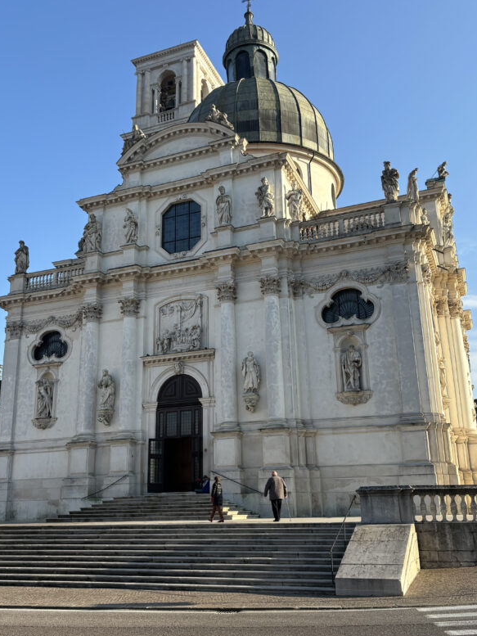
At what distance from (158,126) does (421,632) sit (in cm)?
4124

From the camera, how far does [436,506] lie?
15635mm

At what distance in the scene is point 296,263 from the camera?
2753cm

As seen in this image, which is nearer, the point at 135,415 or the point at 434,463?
the point at 434,463

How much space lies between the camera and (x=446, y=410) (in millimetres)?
28748

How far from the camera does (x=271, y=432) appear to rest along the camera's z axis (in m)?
24.6

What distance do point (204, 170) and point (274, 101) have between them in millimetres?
8346

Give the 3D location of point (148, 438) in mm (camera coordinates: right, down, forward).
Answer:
(-3980, 5311, 27636)

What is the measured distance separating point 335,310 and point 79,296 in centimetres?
1288

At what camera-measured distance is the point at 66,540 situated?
19093mm

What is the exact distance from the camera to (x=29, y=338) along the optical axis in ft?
104

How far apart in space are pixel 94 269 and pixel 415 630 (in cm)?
2454

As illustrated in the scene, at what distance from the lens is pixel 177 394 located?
1097 inches

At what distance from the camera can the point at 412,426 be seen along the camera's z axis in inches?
919

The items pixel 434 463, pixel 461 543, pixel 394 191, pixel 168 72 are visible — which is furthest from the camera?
pixel 168 72

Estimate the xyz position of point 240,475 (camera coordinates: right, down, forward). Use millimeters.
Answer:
(94, 6260, 24852)

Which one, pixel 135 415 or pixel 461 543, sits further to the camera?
pixel 135 415

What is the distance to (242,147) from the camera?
3038cm

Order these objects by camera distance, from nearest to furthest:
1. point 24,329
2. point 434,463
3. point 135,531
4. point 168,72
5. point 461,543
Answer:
point 461,543
point 135,531
point 434,463
point 24,329
point 168,72

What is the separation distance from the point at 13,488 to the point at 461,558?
70.6 ft

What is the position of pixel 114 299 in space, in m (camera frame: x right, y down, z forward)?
(-5.96, -0.87, 30.21)

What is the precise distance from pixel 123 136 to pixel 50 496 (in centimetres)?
2345

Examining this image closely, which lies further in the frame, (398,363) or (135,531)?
(398,363)
